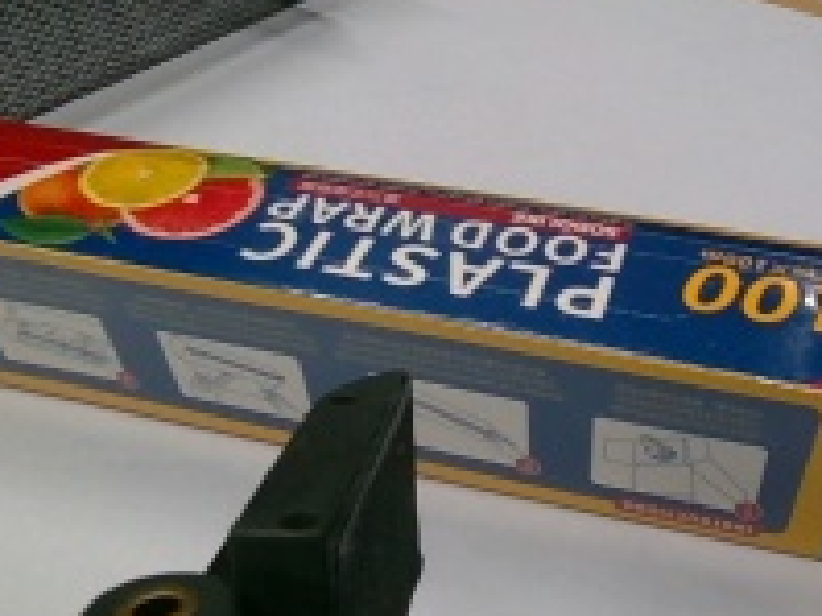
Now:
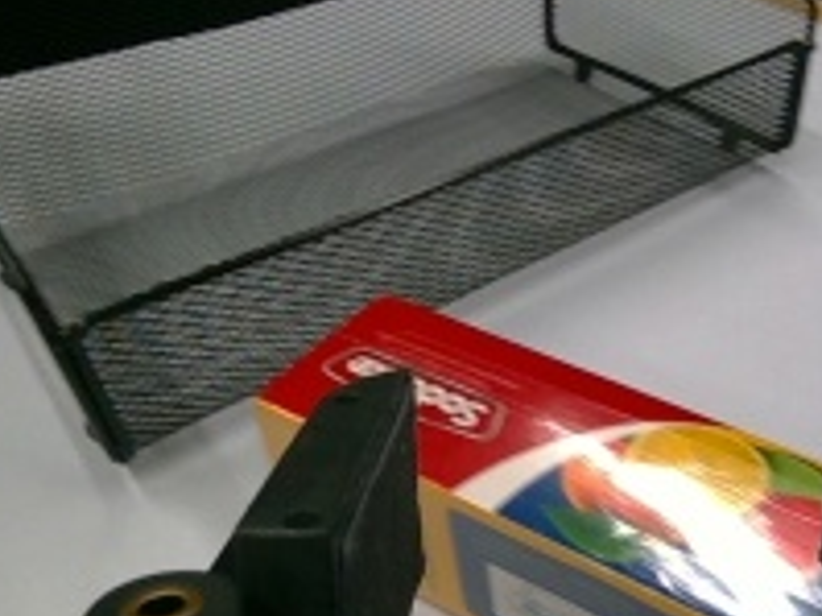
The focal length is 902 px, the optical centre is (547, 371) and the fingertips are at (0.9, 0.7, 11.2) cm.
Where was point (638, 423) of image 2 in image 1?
[102, 153]
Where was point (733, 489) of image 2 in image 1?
[174, 181]
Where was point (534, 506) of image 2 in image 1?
out of view
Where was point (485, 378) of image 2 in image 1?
out of view
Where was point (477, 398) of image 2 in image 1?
out of view
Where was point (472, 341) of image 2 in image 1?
out of view
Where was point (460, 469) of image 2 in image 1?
out of view
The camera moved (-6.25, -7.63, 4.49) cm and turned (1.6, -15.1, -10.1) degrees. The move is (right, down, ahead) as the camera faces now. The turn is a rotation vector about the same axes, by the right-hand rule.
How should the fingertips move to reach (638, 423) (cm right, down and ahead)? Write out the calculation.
Same point in image 1: (102, 153)
Lens distortion: small
Without the rotation = (102, 153) rotated by (-1.6, 15.1, 10.1) degrees = (408, 148)
Parallax in y = 148 − 423 = -275 px
Pixels from centre = 148 − 371 = -223 px
Depth = (focal length × move down − pixels from centre × move ahead) ÷ parallax = (902 × (-7.63) − (-223) × 4.49) ÷ (-275) = (-6882.26 − (-1001.27)) ÷ (-275) = -5880.99 ÷ (-275) = 21.4 cm
Right of the camera = (x − centre x) × depth ÷ focal length = (638 − 547) × 21.4 ÷ 902 = 2.2 cm
Down from the camera = (y − centre y) × depth ÷ focal length = (423 − 371) × 21.4 ÷ 902 = 1.2 cm
From the fingertips = (right, down, depth) − fingertips = (2.2, 1.2, 21.4) − (0.9, 0.7, 11.2) = (1.3, 0.5, 10.2) cm
If I closed now, would that point be between the fingertips? no
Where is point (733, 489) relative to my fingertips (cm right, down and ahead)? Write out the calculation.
Same point in image 1: (174, 181)
Lens distortion: small
Without the rotation = (174, 181) rotated by (-1.6, 15.1, 10.1) degrees = (464, 180)
Parallax in y = 180 − 489 = -309 px
Pixels from centre = 180 − 371 = -191 px
Depth = (focal length × move down − pixels from centre × move ahead) ÷ parallax = (902 × (-7.63) − (-191) × 4.49) ÷ (-309) = (-6882.26 − (-857.59)) ÷ (-309) = -6024.67 ÷ (-309) = 19.5 cm
Right of the camera = (x − centre x) × depth ÷ focal length = (733 − 547) × 19.5 ÷ 902 = 4.0 cm
Down from the camera = (y − centre y) × depth ÷ focal length = (489 − 371) × 19.5 ÷ 902 = 2.6 cm
From the fingertips = (right, down, depth) − fingertips = (4.0, 2.6, 19.5) − (0.9, 0.7, 11.2) = (3.1, 1.9, 8.3) cm
If I closed now, would that point be between the fingertips? no
